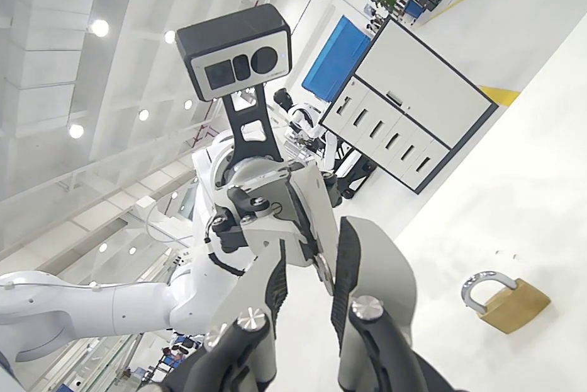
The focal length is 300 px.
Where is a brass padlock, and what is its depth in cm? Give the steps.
Location: (516, 305)
Edge pixels: (488, 322), (515, 279)
Apparent span = √((515 − 488)² + (322 − 279)²) = 51 px
Real span ≈ 4.1 cm
Depth = focal length × real span / apparent span = 300 × 4.1 / 51 = 24.1 cm
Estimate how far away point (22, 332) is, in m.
0.485
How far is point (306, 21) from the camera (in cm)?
556.8
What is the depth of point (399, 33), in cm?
183.1
